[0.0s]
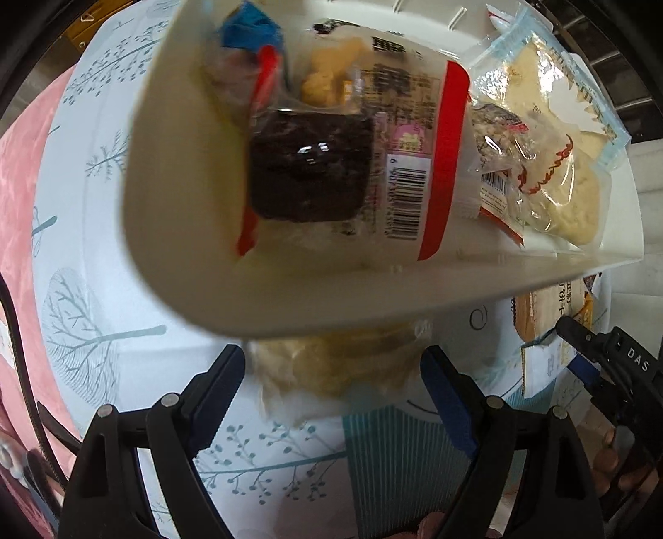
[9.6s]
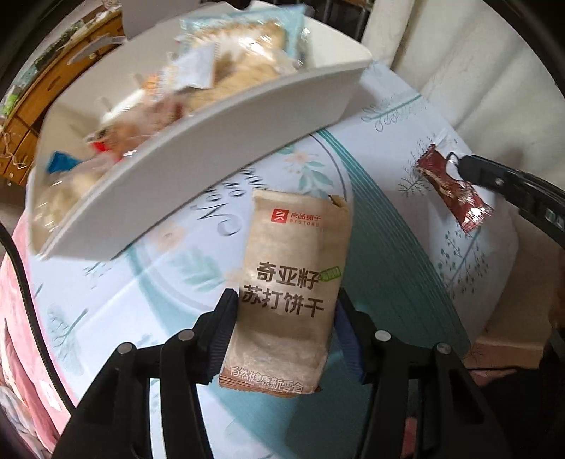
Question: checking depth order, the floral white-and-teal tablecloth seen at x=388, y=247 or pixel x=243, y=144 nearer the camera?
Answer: Pixel x=243, y=144.

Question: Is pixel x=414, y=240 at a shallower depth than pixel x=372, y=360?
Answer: Nope.

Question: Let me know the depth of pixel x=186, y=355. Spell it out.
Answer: Sixty-four millimetres.

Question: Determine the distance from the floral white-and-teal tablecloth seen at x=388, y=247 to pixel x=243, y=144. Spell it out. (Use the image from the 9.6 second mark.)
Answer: One hundred forty-seven millimetres.

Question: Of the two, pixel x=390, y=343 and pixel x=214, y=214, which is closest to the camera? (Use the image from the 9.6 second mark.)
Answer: Pixel x=390, y=343.

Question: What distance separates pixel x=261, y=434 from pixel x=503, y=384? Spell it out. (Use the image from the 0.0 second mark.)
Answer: One hundred thirty-nine millimetres.

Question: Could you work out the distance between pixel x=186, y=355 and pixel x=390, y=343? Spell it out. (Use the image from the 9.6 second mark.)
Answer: Seventy-four millimetres.

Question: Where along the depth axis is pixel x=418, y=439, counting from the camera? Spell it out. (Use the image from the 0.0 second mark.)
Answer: One hundred fifteen millimetres.

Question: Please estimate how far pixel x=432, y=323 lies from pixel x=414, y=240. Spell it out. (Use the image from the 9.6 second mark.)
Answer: Eighty-five millimetres.

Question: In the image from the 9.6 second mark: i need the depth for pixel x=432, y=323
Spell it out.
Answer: One hundred sixty-two millimetres.

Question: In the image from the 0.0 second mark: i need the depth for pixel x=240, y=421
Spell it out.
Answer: One hundred millimetres.

